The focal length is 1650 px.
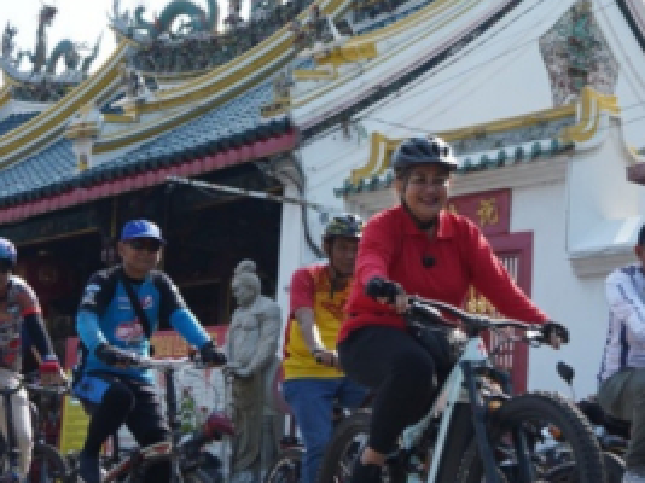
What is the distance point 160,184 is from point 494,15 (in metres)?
4.43

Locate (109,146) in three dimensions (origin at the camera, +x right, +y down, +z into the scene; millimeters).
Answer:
(-2774, -1245, 21709)

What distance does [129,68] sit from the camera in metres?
24.7

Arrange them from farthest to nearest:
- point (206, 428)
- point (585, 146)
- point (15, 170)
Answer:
point (15, 170) → point (585, 146) → point (206, 428)

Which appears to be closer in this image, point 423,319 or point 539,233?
point 423,319

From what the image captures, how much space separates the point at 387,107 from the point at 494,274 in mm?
12448

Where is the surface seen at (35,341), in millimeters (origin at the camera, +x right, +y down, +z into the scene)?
(-1624, 567, 9387)

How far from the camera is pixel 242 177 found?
19.0 meters

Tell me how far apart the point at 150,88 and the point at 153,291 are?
15.7m

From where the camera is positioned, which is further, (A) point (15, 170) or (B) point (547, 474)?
(A) point (15, 170)

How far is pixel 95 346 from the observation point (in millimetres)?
8028

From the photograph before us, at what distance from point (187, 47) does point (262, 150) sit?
25.9 feet

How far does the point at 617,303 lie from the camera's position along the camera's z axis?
7.34m

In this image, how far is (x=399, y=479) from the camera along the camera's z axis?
595 cm

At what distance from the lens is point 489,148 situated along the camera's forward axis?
15.8 meters

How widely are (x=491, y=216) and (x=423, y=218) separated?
954 centimetres

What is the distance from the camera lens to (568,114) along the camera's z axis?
1492 centimetres

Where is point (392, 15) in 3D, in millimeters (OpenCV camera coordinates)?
(909, -2924, 21443)

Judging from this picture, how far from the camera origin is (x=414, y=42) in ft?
62.2

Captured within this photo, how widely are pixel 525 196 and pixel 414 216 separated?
365 inches

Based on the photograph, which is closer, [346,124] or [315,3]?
[346,124]

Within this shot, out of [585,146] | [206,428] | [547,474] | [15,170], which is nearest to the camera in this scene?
[547,474]

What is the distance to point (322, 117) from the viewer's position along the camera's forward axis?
698 inches
